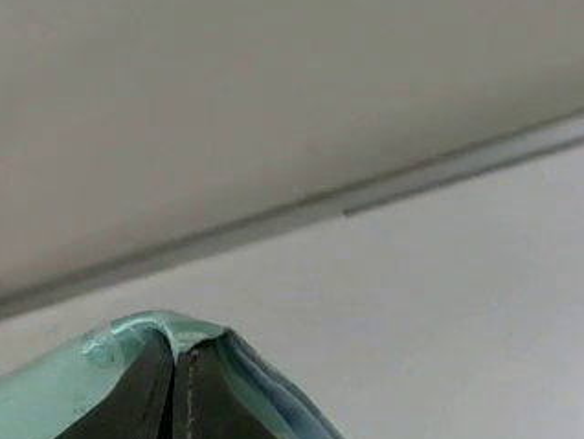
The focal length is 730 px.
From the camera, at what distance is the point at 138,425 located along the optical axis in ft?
0.296

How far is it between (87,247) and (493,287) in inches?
17.72

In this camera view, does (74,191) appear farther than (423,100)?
Yes

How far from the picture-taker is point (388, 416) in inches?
23.25

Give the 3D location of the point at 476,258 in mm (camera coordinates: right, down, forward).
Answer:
(150, 32, 617)

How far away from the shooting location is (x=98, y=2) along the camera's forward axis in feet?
1.683

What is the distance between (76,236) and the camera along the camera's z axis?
0.793 meters

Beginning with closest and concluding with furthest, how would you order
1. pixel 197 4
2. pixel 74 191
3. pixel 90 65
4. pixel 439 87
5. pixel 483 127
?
pixel 197 4 → pixel 90 65 → pixel 439 87 → pixel 483 127 → pixel 74 191

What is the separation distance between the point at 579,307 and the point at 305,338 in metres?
0.230

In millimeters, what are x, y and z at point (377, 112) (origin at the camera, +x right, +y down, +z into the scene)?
(71, -90, 634)

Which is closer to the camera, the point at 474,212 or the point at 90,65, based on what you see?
the point at 90,65

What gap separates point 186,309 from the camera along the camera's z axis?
0.762m

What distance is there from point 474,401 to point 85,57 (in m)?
0.399

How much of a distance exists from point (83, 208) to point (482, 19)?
0.426 metres

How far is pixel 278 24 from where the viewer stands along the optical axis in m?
0.544

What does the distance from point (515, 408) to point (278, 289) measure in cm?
25.0

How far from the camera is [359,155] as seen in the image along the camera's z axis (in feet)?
2.247

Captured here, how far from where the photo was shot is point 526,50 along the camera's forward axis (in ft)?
1.907

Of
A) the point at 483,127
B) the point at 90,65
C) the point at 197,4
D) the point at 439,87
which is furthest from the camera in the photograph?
the point at 483,127

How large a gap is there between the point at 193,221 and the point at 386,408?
0.977 feet

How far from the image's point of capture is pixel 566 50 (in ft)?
1.908

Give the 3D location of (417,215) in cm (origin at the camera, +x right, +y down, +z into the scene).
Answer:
(11.0, -0.3, 66.6)

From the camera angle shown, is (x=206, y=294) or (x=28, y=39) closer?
(x=28, y=39)
